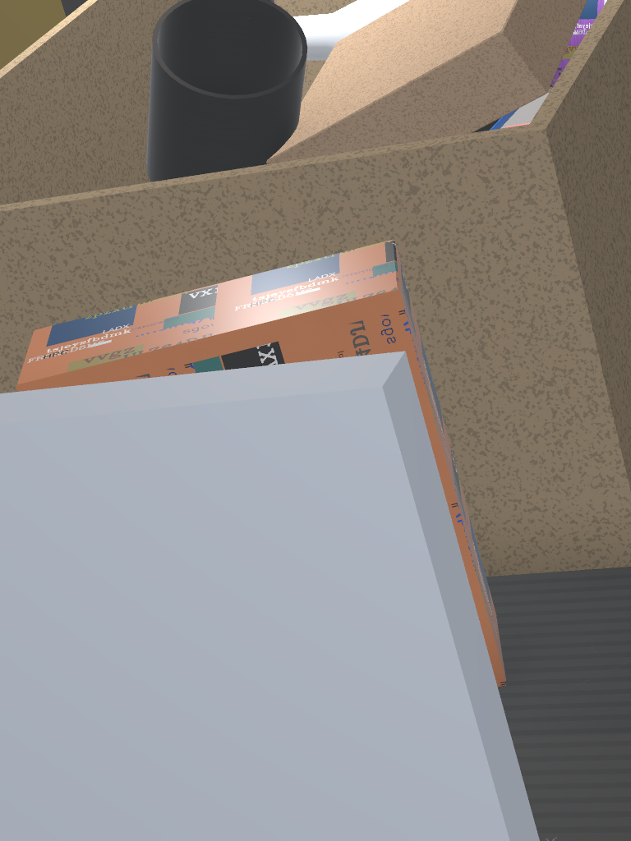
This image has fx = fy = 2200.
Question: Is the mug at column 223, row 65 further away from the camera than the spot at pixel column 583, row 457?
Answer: yes

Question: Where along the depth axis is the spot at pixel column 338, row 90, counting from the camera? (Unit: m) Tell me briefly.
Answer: Maybe 1.32 meters.

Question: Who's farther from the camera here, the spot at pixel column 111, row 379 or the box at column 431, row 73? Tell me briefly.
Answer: I think the box at column 431, row 73.

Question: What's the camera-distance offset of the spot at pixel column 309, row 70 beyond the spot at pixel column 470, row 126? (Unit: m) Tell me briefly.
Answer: It's 0.37 meters deeper.

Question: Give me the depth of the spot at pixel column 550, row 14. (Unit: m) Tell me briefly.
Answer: 1.26 meters or so.

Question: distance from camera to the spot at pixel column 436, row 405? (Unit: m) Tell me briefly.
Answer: 0.96 meters from the camera.

